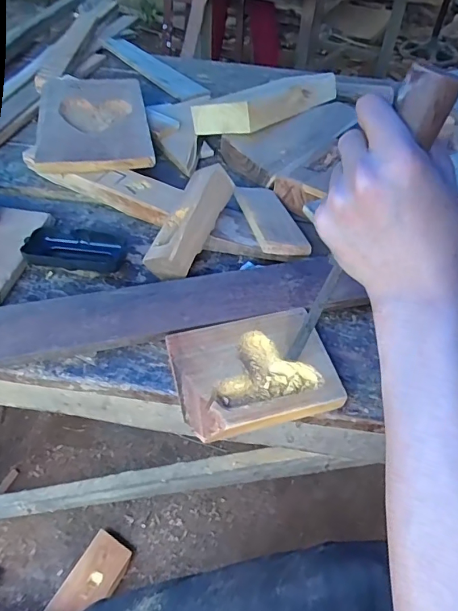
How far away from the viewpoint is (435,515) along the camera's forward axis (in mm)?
229

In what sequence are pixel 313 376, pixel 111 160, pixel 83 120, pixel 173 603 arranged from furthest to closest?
1. pixel 83 120
2. pixel 111 160
3. pixel 173 603
4. pixel 313 376

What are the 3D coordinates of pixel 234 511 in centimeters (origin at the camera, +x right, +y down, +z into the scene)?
(1.3, 45.6, 100.8)

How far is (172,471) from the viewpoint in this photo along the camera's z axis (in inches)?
25.36

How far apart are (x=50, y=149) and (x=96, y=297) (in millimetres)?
251

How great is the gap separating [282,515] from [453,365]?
86.0 cm

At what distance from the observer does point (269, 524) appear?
100.0cm

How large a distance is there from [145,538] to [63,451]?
282 millimetres

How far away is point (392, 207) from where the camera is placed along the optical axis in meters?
0.268

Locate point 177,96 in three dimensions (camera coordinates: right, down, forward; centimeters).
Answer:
(-9.2, -37.5, 81.5)

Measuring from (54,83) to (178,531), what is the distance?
88.9 cm

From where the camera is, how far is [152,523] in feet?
3.228

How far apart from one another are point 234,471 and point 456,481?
1.331 ft

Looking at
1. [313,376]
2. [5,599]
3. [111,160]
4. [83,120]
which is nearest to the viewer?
[313,376]

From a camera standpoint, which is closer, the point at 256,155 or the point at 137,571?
the point at 256,155

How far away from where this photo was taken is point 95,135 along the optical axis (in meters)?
0.626

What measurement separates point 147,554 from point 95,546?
0.107 m

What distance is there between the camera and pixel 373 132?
27.1 cm

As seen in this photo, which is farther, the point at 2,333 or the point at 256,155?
the point at 256,155

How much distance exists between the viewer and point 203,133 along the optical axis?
67.7 centimetres

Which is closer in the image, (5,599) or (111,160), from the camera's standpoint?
(111,160)

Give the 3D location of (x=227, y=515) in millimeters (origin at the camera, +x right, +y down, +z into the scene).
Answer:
(-4, 462, 1002)

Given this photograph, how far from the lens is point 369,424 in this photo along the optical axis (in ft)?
1.367
